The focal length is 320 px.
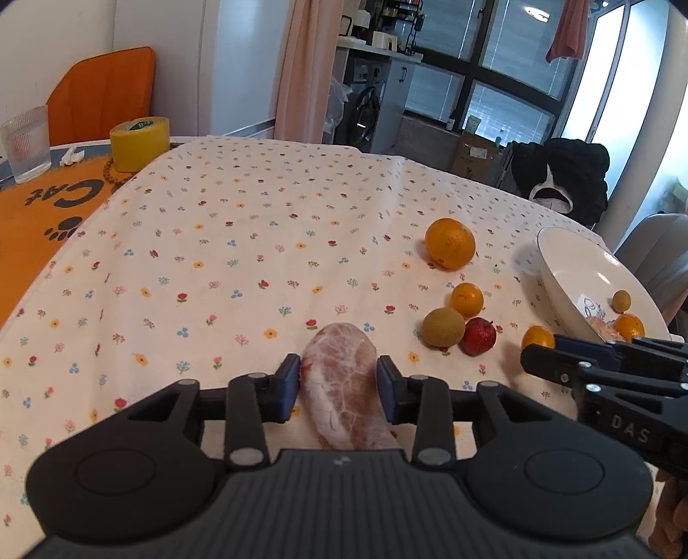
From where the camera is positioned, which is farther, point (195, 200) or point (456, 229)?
point (195, 200)

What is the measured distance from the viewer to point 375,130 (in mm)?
1979

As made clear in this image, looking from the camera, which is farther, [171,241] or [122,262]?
[171,241]

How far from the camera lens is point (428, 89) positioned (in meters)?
2.315

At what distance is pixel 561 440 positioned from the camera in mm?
55

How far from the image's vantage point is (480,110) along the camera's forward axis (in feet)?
7.338

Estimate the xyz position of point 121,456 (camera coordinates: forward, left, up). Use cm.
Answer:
(5.0, 4.7, -3.6)

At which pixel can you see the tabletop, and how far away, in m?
[241,241], 0.240 m

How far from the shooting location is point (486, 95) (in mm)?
2133

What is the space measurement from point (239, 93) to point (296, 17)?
1.148 ft

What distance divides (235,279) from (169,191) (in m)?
0.135

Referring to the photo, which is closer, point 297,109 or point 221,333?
point 221,333

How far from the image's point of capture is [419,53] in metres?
2.126

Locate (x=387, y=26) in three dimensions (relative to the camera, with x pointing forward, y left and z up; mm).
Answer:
(2013, -390, 2191)

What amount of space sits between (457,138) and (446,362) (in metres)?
2.645

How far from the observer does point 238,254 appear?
0.229 metres

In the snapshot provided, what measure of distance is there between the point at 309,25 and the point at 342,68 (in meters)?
0.475

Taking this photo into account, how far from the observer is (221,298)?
197 millimetres
